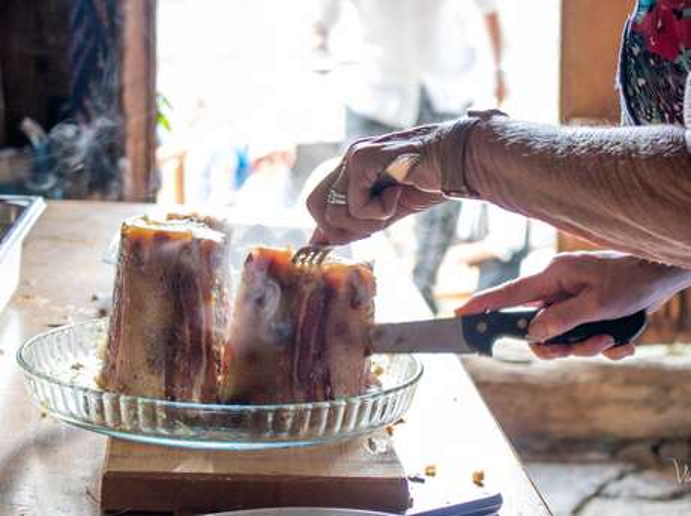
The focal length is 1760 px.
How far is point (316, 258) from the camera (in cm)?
125.9
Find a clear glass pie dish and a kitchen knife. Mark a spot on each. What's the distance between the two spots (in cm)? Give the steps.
Clear glass pie dish: at (200, 422), depth ≈ 116.5 cm
Kitchen knife: at (488, 333), depth ≈ 126.4 cm
Difference in the image plane ≈ 20.7 cm
Depth difference = 126.4 - 116.5 = 9.9 cm
Total distance = √(difference in the image plane² + depth difference²) = √(20.7² + 9.9²) = 22.9 cm
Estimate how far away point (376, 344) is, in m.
1.260
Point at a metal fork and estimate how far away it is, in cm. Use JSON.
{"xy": [311, 255], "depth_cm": 125.9}
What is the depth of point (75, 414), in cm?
118.6
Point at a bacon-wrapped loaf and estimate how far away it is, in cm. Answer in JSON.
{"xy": [170, 309], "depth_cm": 123.8}
